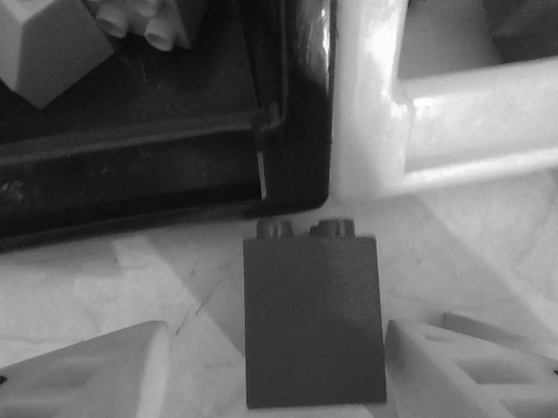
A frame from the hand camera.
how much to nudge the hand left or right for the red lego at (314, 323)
0.3 in right
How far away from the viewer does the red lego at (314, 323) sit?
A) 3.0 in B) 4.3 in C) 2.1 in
A
